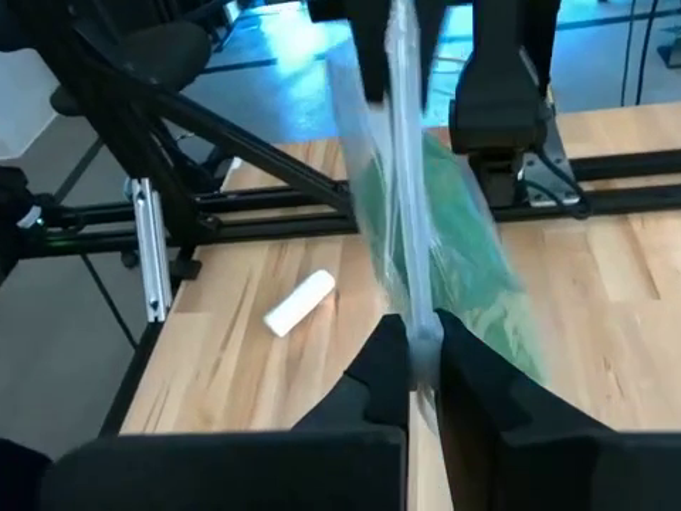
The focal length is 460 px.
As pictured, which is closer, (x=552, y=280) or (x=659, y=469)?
(x=659, y=469)

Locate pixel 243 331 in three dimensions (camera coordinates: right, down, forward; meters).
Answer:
(-0.098, 0.077, 0.476)

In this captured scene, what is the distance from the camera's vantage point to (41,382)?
1423 mm

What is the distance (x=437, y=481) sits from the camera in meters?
0.34

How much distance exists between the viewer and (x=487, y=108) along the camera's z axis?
0.37 meters

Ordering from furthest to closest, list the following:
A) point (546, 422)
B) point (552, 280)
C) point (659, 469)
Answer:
point (552, 280) → point (546, 422) → point (659, 469)

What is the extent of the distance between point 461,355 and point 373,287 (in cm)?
39.2

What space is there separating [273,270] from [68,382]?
46.87 inches

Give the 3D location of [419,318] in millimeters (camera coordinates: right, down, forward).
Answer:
(17, 13, 97)

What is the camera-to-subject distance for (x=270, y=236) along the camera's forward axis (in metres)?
0.55

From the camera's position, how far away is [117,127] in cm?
44.6

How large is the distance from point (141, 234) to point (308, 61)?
2.17 m

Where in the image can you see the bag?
(405,169)

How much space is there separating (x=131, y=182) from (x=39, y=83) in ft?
8.31

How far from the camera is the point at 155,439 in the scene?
36mm

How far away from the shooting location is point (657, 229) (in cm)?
43.4

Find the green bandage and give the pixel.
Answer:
(449, 233)

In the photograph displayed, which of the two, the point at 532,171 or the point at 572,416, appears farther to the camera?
the point at 532,171

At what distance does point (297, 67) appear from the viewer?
242.8 centimetres
